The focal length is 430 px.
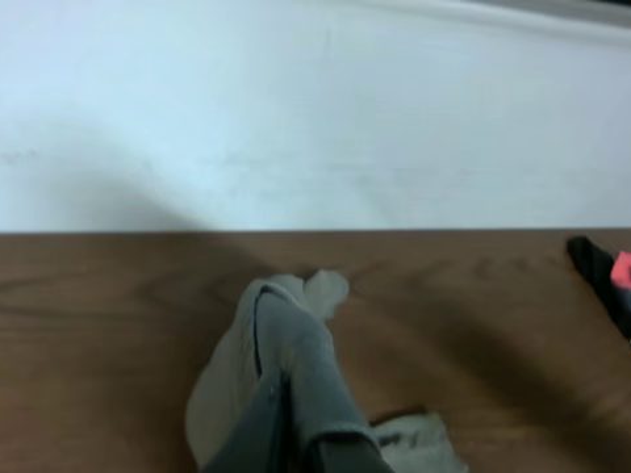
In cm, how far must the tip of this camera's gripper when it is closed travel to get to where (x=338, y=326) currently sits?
51.5

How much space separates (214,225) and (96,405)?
11.26 inches

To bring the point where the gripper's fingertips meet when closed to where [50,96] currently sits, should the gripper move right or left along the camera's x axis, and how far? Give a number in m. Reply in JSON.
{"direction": "left", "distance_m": 0.266}

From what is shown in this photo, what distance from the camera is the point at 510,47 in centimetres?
49.7

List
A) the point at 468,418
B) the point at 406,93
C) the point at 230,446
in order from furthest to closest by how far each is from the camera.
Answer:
the point at 468,418 > the point at 406,93 > the point at 230,446

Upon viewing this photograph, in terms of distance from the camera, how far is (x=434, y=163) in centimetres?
62.8

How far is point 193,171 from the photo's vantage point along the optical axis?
1.780 feet

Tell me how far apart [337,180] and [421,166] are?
0.125m

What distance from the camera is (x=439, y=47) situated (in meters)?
0.478

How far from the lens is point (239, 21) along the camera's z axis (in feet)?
1.332

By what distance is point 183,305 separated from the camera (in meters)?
0.560

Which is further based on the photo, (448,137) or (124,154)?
(448,137)

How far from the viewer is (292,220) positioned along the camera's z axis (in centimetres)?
66.4

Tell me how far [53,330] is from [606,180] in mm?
886

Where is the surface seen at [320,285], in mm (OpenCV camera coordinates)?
(6, 72, 626)

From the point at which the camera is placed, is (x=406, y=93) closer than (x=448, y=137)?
Yes

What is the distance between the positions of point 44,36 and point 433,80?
410 mm

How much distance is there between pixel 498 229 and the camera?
815mm

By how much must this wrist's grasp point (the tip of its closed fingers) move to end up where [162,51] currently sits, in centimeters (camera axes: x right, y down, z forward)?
(-14.6, -21.6, 31.7)

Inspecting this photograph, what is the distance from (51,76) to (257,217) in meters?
0.320

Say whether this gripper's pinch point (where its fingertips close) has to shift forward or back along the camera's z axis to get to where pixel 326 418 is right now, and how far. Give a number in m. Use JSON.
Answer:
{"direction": "back", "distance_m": 0.027}

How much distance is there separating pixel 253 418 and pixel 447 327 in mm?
624

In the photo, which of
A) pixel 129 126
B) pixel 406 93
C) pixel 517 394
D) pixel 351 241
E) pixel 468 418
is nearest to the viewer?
pixel 129 126

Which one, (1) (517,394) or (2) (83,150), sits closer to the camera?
(2) (83,150)

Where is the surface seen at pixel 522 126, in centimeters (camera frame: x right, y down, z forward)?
(28.8, -15.3, 60.7)

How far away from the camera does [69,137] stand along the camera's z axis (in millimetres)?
465

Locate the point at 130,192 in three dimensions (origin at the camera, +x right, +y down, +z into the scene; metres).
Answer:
(-0.243, -0.058, 0.549)
